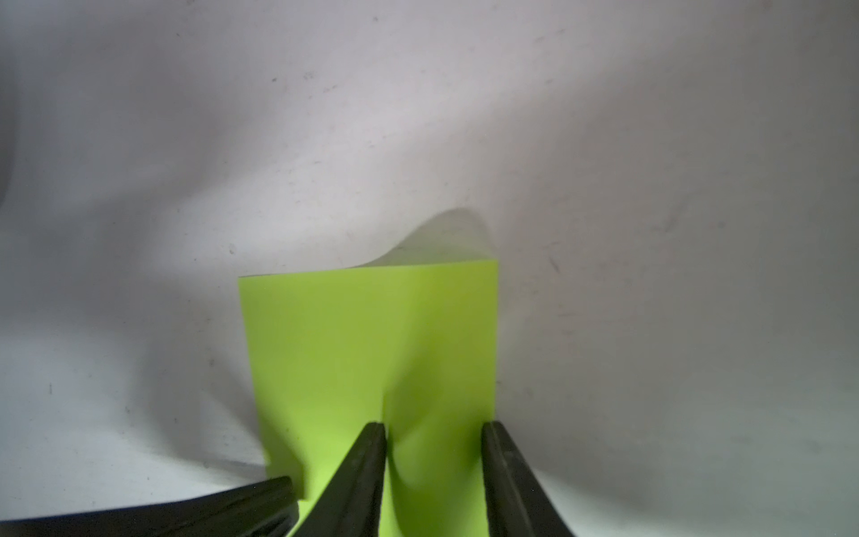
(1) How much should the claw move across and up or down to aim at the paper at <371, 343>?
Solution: To aim the arm at the paper at <371, 343>, jog it 2.0 cm to the left and 2.4 cm up.
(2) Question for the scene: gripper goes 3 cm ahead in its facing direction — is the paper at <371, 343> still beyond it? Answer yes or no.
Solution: No.
